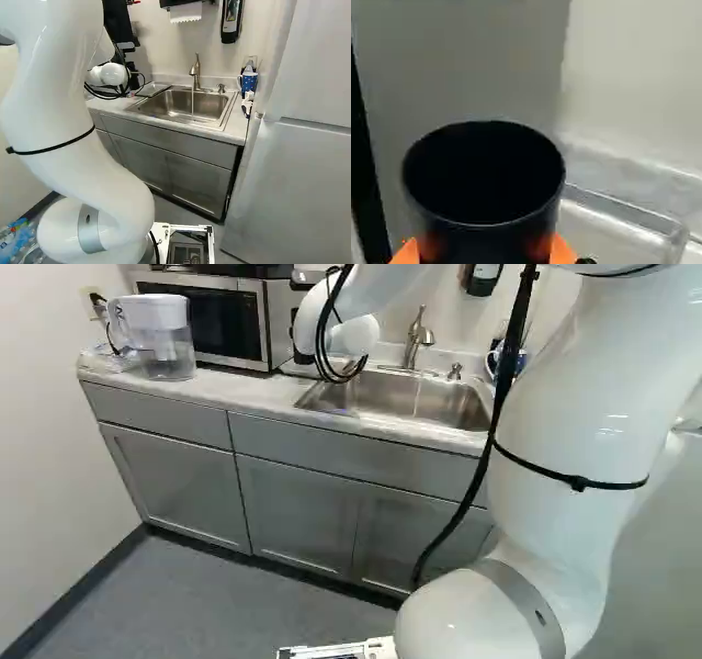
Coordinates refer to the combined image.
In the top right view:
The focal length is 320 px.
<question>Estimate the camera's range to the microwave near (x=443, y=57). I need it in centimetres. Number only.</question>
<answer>30.1</answer>
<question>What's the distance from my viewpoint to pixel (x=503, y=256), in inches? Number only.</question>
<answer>5.1</answer>
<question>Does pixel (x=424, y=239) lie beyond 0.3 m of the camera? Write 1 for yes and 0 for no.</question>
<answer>0</answer>
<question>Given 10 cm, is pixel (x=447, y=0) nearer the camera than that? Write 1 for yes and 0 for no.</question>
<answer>0</answer>
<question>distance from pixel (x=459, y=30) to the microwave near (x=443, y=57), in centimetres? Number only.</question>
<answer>3.1</answer>
